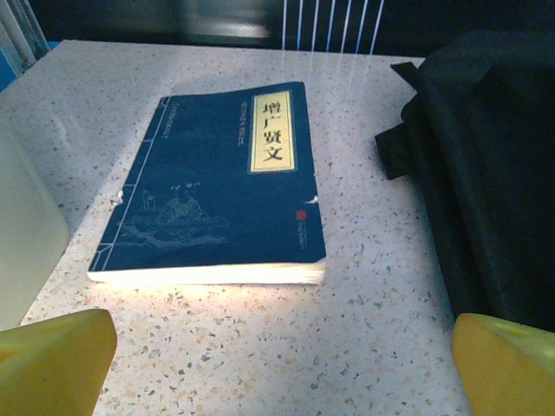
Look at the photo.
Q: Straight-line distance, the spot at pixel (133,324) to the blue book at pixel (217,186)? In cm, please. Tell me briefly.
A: ~9.6 cm
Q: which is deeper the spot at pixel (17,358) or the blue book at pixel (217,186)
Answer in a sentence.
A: The blue book at pixel (217,186) is further.
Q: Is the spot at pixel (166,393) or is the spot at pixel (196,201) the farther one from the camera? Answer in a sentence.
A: It would be the spot at pixel (196,201).
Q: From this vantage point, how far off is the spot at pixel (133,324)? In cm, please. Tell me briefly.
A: 17.3 cm.
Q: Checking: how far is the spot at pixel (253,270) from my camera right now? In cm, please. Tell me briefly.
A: Depth: 18.3 cm.
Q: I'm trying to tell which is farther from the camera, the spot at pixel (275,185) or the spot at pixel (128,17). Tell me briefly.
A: Probably the spot at pixel (128,17).
